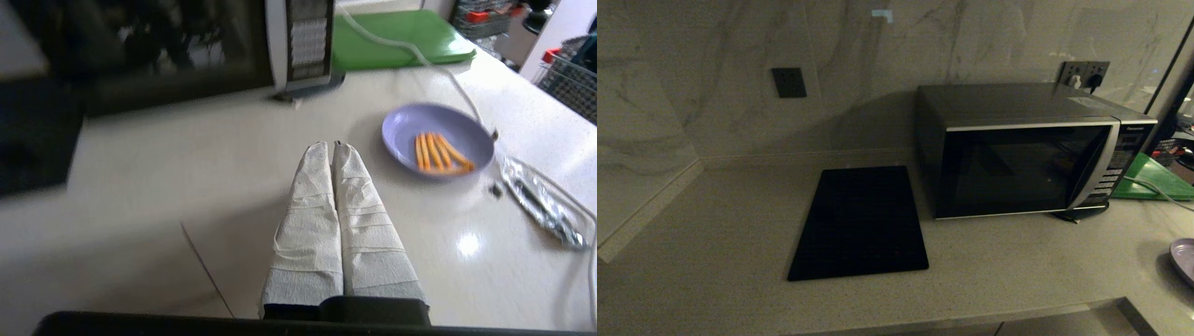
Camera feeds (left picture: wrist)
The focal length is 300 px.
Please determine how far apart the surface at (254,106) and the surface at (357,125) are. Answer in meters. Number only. 0.213
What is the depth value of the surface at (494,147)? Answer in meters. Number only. 0.548
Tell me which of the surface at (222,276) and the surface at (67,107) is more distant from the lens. surface at (67,107)
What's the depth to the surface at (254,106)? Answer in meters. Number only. 0.619
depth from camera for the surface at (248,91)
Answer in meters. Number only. 0.623
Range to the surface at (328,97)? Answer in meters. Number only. 0.636
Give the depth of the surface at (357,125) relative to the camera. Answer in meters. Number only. 0.585
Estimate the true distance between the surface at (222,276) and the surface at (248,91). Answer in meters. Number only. 0.381
